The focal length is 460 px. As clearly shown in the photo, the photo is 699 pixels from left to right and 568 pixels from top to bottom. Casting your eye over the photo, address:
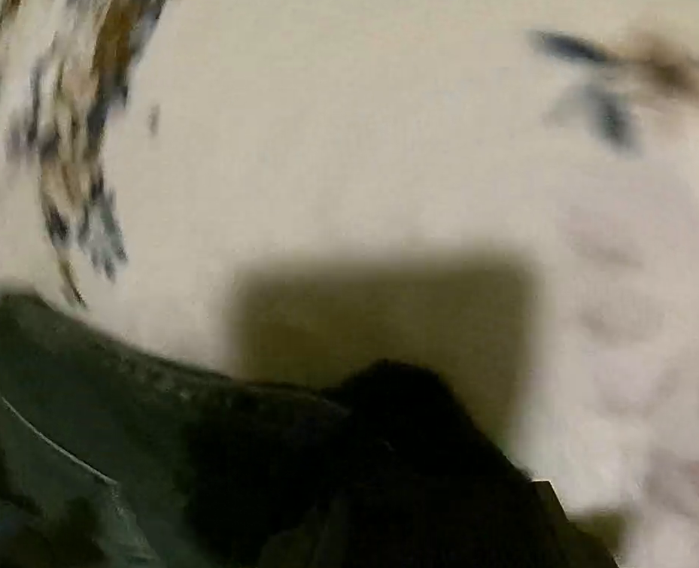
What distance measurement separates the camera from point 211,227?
0.159m

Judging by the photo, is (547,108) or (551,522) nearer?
(551,522)

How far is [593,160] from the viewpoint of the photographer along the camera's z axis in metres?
0.104

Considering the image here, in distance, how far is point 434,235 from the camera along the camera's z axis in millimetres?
123

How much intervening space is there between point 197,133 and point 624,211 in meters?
0.146

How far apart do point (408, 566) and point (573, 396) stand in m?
0.062

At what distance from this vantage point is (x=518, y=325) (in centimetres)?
11.2

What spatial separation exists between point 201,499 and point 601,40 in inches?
7.75

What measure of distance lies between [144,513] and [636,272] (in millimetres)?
197

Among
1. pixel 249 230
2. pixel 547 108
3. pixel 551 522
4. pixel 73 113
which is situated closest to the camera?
pixel 551 522

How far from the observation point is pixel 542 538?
75 mm

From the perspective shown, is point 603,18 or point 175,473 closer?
point 603,18

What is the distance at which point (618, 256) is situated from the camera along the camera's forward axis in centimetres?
10.1

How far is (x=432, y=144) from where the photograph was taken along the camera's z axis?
0.124 meters

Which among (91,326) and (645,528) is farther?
(91,326)

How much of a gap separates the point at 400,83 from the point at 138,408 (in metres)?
0.145

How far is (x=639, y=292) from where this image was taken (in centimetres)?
9.8

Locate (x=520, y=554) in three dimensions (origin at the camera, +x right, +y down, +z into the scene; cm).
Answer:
(3.0, 4.9, 7.0)

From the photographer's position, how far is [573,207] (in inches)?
4.19

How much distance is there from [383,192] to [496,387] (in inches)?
2.44

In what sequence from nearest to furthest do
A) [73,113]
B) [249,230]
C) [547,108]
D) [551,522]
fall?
[551,522]
[547,108]
[249,230]
[73,113]

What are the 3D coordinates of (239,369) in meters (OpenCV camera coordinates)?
(-0.037, 0.027, 0.151)

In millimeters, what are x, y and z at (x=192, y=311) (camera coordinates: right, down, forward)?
(-57, 8, 163)
